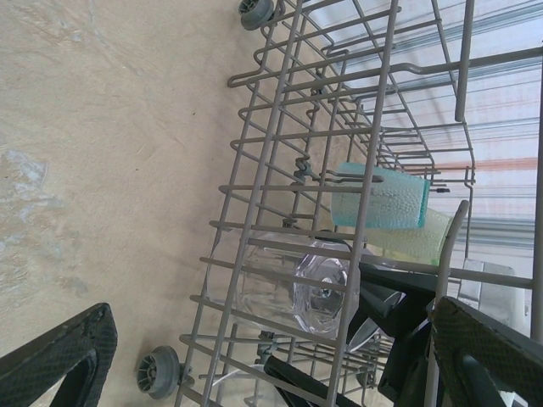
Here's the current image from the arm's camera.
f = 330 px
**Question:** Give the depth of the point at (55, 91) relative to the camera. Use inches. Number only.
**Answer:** 8.0

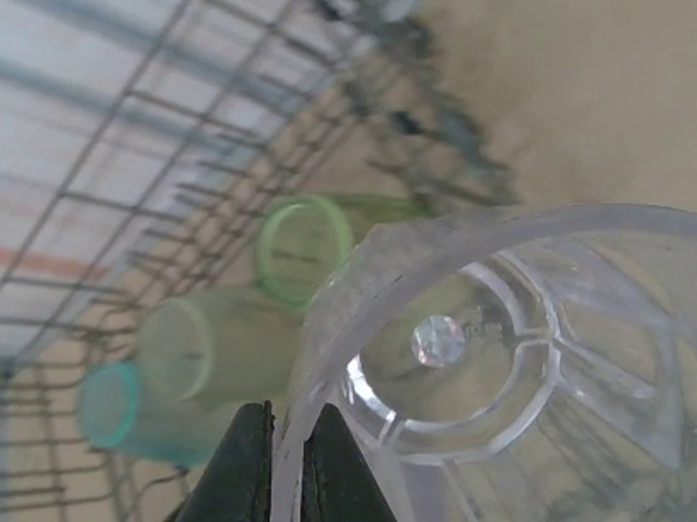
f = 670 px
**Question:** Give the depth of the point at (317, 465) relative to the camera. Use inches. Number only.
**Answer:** 3.0

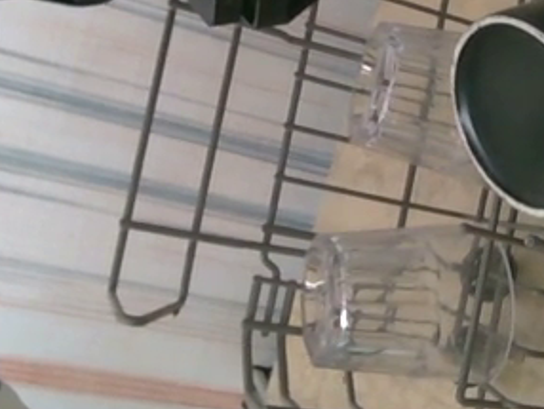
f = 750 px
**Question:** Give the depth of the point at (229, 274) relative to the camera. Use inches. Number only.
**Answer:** 34.1

